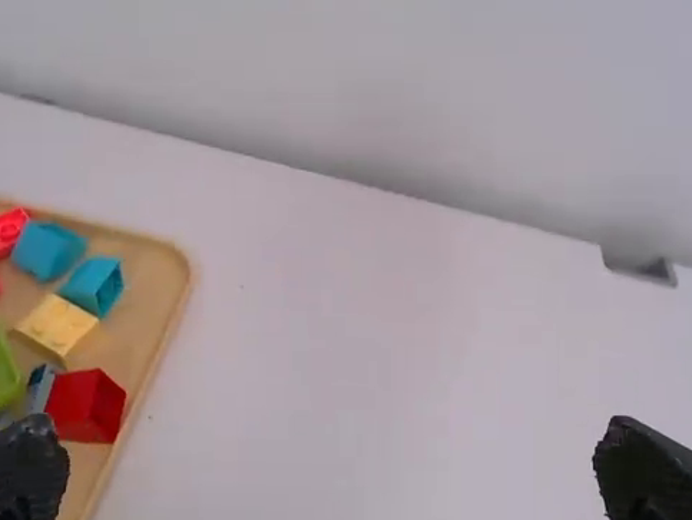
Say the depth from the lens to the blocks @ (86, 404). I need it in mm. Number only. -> 298
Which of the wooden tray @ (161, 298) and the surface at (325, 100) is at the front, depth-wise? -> wooden tray @ (161, 298)
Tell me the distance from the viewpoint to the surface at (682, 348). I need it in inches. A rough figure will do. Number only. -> 18
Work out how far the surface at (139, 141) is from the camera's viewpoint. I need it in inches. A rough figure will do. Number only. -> 19
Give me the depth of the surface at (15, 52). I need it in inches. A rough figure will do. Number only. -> 19
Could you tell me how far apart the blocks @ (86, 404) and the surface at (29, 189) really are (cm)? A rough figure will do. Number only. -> 21
